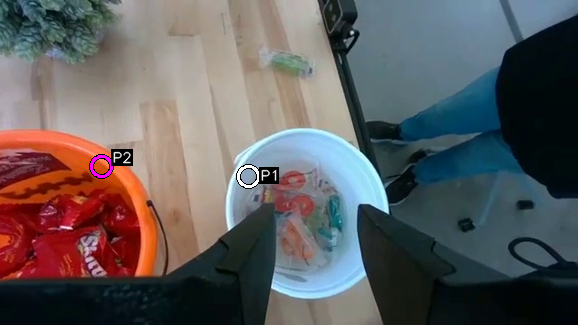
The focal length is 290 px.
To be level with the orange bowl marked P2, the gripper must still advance 4.3 in.
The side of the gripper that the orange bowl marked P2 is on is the left.
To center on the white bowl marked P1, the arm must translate left.
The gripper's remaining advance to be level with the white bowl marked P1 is 6.3 in.
